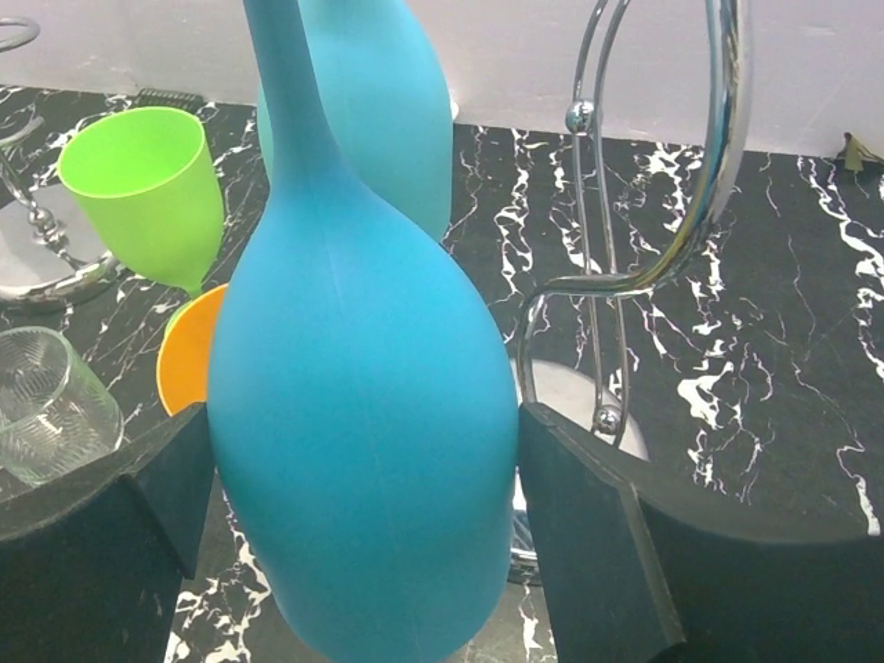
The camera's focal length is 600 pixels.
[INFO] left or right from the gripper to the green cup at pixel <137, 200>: left
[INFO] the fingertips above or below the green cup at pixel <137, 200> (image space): below
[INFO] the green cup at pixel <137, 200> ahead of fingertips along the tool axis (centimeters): 17.7
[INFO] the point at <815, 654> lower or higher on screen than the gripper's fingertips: lower
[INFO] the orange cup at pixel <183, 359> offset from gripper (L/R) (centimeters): 7.5 left
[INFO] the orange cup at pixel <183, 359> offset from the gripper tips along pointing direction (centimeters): 7.7
